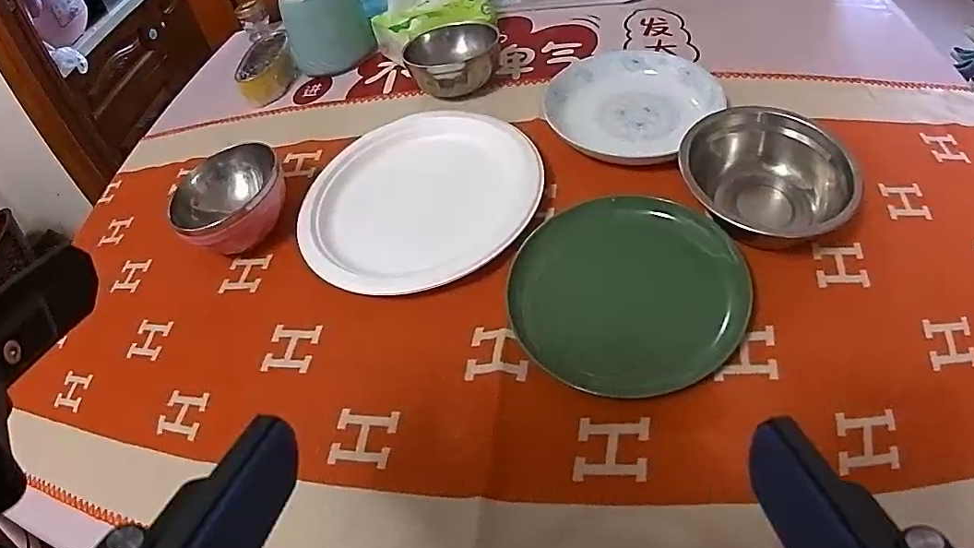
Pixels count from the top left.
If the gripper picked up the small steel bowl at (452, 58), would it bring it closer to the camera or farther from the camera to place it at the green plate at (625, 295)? closer
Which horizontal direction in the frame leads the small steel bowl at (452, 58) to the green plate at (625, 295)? right
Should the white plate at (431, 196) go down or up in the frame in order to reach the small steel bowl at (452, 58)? up
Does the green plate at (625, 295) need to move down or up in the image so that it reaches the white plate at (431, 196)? up
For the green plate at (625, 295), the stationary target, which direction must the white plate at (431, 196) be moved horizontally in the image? right
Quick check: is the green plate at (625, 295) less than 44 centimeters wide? yes
